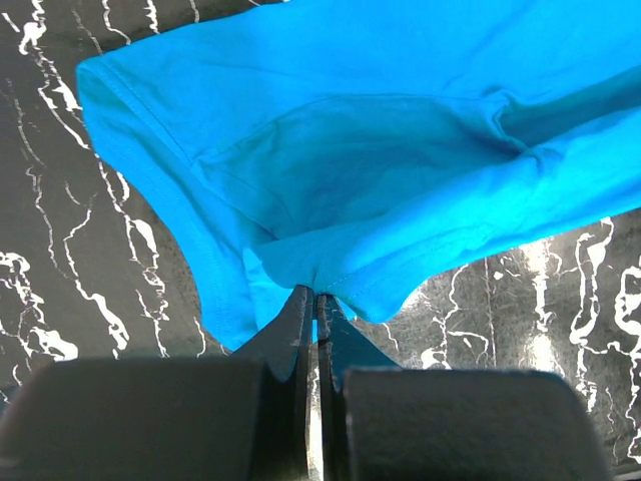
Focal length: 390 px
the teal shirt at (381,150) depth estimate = 26.3 centimetres.
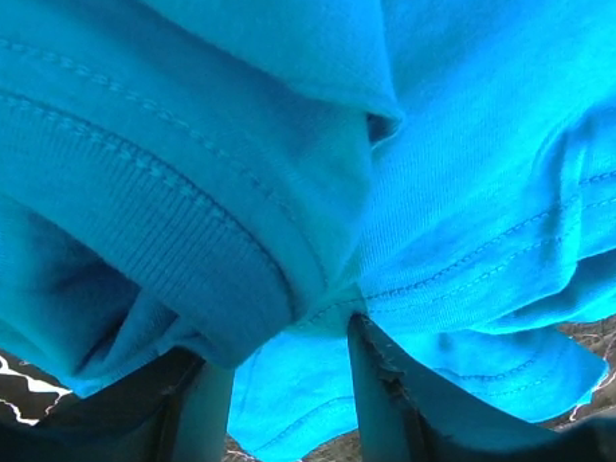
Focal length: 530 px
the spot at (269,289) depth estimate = 9.7 centimetres.
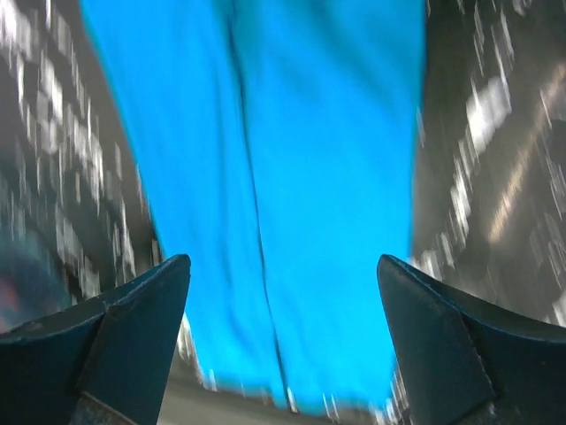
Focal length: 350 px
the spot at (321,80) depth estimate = 21.1 centimetres.
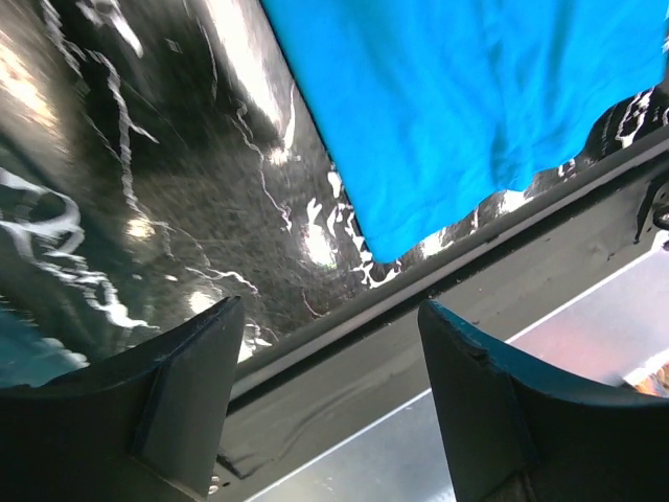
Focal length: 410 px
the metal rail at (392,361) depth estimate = 32.6 centimetres.
